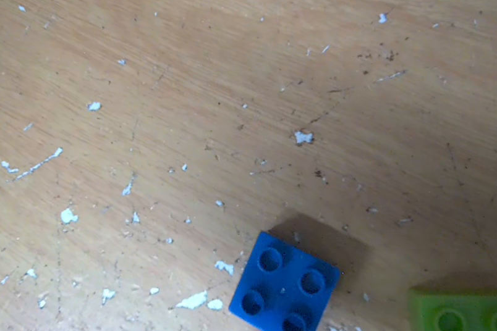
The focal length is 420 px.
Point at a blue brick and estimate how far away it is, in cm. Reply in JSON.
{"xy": [288, 281], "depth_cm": 15.4}
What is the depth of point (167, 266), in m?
0.187
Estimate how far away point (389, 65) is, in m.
0.173
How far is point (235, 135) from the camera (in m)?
0.187
